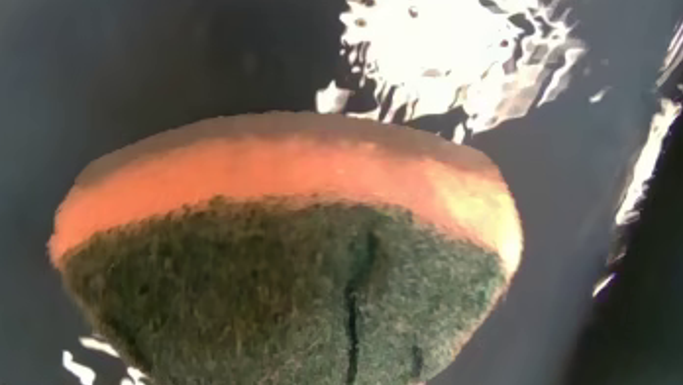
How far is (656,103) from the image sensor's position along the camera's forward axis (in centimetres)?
14.5

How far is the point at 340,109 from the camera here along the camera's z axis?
0.461 ft

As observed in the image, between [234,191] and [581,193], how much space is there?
102mm

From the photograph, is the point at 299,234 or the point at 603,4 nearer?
the point at 299,234

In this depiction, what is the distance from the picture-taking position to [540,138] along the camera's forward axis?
0.145 meters

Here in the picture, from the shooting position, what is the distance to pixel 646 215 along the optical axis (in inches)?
5.89

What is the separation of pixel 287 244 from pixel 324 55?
0.078 metres

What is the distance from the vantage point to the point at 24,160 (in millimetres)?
138

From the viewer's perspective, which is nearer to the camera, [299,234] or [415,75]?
[299,234]

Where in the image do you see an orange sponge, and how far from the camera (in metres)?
[285,279], 0.070 metres

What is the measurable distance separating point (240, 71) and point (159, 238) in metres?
0.075

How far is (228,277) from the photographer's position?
2.75 inches

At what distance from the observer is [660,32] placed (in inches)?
5.59

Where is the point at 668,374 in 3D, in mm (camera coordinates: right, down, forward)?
(67, 37, 134)

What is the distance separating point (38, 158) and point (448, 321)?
104mm

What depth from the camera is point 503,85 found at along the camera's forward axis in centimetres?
14.2

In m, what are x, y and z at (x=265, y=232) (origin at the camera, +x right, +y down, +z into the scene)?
(-0.008, 0.004, 0.069)
